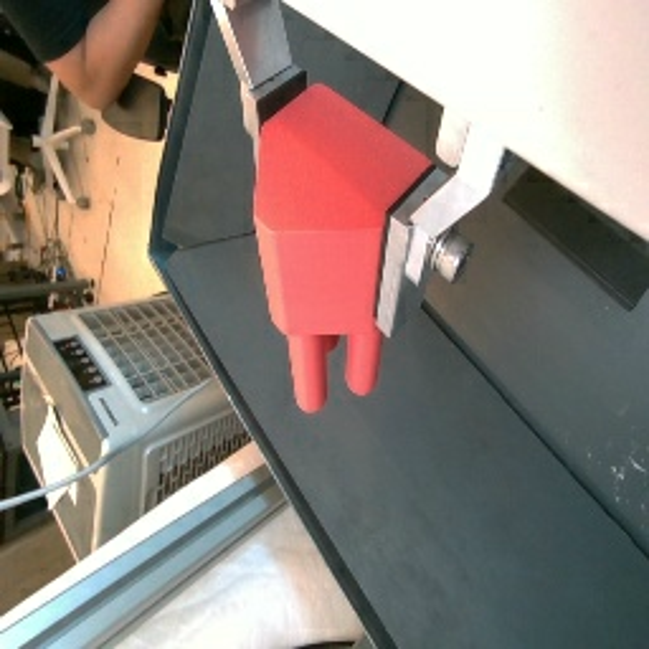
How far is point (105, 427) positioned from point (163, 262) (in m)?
0.446

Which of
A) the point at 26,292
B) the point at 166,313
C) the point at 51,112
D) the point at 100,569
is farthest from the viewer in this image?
the point at 26,292

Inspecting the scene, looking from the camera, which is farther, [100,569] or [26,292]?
[26,292]

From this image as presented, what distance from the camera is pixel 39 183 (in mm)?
2824

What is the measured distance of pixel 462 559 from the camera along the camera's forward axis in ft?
1.167

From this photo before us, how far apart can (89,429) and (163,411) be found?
0.148 metres

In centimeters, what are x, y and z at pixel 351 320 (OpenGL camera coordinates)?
(1.2, 0.1, -13.5)

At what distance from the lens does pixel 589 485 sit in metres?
0.366

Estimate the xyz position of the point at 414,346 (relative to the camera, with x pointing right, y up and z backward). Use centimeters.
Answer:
(10.5, -1.8, -42.7)

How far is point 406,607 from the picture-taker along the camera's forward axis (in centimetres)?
35.0

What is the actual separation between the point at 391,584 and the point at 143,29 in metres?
0.768

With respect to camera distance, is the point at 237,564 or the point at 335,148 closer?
the point at 335,148

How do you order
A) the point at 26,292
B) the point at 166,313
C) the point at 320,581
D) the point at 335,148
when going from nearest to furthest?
the point at 335,148
the point at 320,581
the point at 166,313
the point at 26,292

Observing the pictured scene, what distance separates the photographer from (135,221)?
2.182m

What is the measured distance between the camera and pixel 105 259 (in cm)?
248.2

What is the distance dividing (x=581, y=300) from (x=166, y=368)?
0.904 m

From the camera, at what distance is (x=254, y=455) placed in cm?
48.4

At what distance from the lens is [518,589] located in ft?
1.122

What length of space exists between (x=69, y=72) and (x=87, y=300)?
7.643ft

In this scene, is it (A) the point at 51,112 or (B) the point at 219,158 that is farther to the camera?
(A) the point at 51,112

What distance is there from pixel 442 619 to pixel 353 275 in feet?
1.045

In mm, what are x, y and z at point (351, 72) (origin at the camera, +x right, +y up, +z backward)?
(37, 204, -424)

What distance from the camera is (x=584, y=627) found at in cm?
32.8
